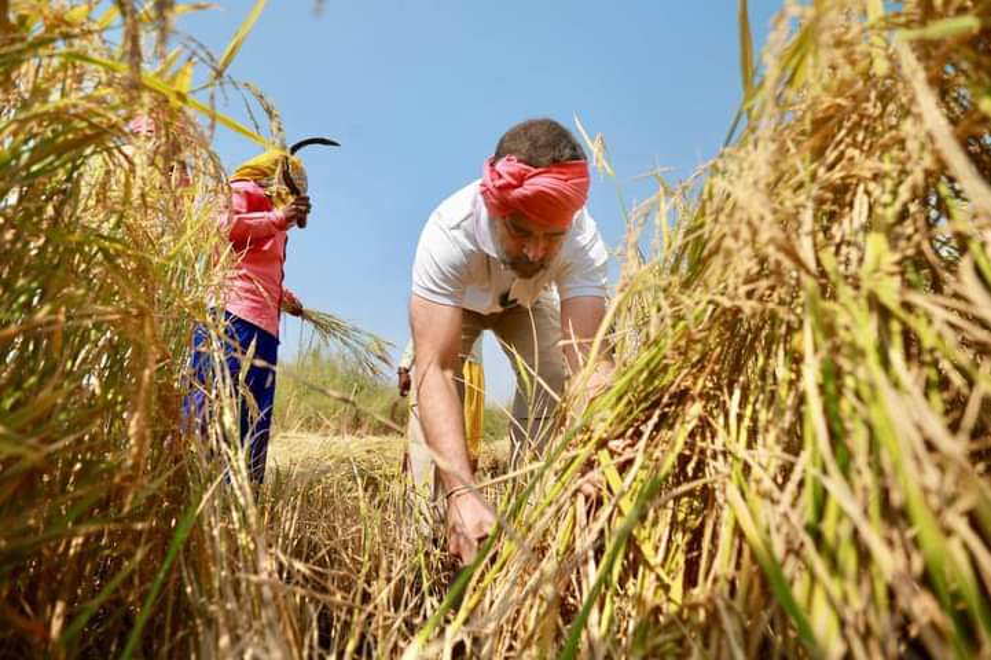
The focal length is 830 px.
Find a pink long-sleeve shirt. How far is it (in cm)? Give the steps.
Location: (256, 257)
Endpoints: (250, 182), (263, 329)
Span in pixels = sqrt((263 - 250)^2 + (329 - 182)^2) = 148 px
Real span: about 64.9 cm
Depth = focal length * real span / span in pixels = 830 * 64.9 / 148 = 364.0 cm
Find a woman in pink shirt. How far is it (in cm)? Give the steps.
Location: (254, 294)
Endpoints: (252, 479), (271, 151)
Span in pixels = sqrt((271 - 252)^2 + (479 - 151)^2) = 329 px
Real span: about 143.4 cm
Depth = focal length * real span / span in pixels = 830 * 143.4 / 329 = 361.8 cm
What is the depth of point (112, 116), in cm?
150.3
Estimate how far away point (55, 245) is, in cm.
153.6
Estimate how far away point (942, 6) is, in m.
1.40
